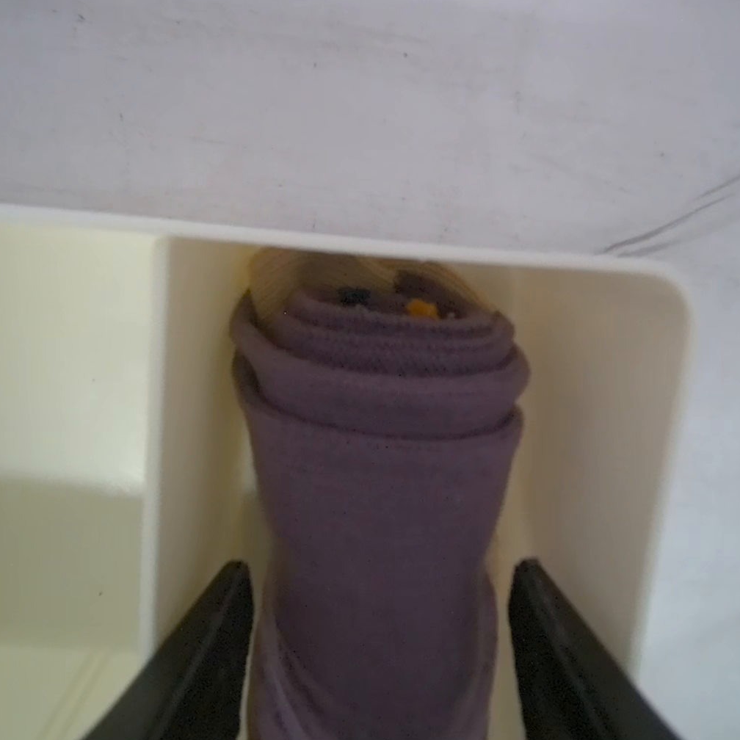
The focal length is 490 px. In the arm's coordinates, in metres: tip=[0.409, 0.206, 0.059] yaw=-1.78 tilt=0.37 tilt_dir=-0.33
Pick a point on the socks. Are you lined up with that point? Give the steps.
Socks: pixel (381, 472)
Spot straight below the gripper: (373, 592)
Error right in the picture: about 0.000 m
Error up in the picture: about 0.029 m
Picture right, in the arm's axes = (cos(yaw), sin(yaw)) = (cos(-1.78), sin(-1.78)) = (-0.208, -0.978)
Picture up, in the arm's axes = (-sin(yaw), cos(yaw)) = (0.978, -0.208)
Move = error right * picture right + error up * picture up = 0.000 * (-0.208, -0.978) + 0.029 * (0.978, -0.208) = (0.028, -0.006) m
Target = tip + move = (0.409, 0.206) + (0.028, -0.006) = (0.437, 0.200) m
Length of the move = sqrt(0.028^2 + (-0.006)^2) = 0.029 m
Lined up (within 0.02 m)? 0.029 >= 0.02, so no
